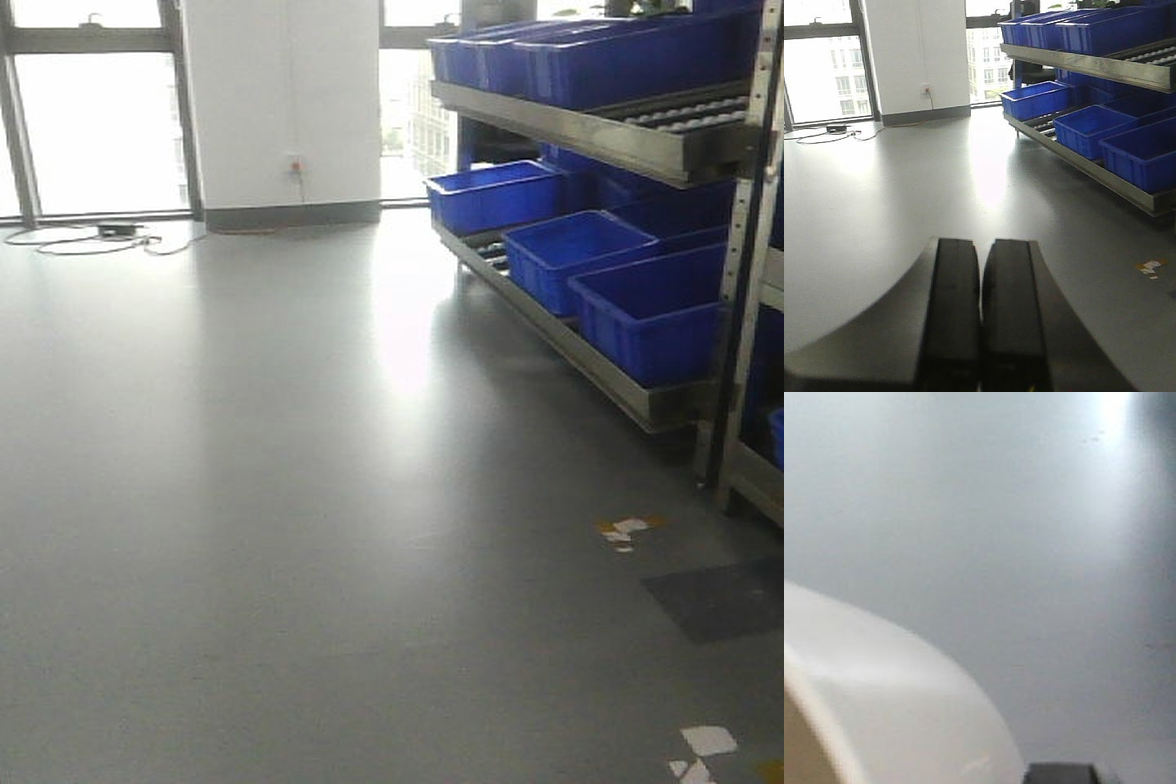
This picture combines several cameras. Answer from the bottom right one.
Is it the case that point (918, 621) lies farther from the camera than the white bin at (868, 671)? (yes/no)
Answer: Yes
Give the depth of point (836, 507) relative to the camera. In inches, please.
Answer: It's about 80.8 in away.
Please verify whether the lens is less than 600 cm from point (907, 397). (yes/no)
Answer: Yes
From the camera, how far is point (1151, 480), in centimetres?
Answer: 205.8 cm, roughly.
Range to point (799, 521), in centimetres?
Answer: I'd estimate 201.3 cm.
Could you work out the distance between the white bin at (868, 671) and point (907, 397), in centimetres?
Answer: Close to 255.6 cm.
